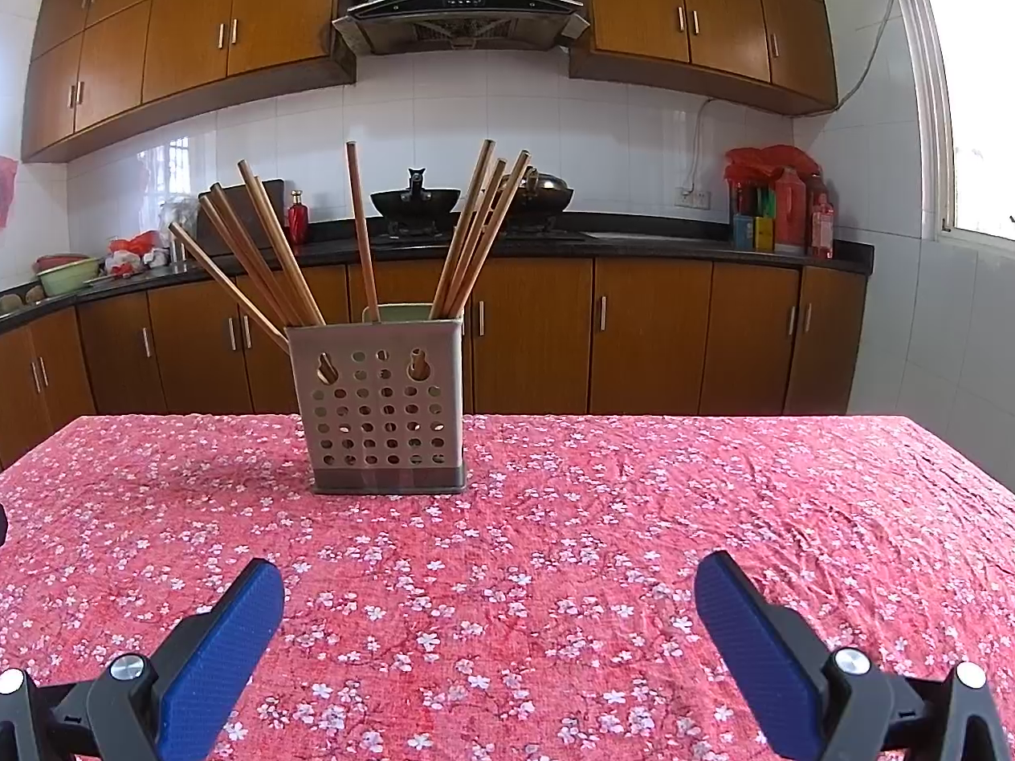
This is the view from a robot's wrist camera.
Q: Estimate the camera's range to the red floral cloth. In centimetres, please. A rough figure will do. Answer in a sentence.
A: The camera depth at the red floral cloth is 20 cm.
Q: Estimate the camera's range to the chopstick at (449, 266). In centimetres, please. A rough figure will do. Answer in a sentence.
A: The camera depth at the chopstick at (449, 266) is 33 cm.
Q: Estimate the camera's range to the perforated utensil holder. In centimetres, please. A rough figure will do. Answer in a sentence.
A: The camera depth at the perforated utensil holder is 36 cm.
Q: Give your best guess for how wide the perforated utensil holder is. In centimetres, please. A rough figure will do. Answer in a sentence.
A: Measured across, the perforated utensil holder comes to 13 cm.
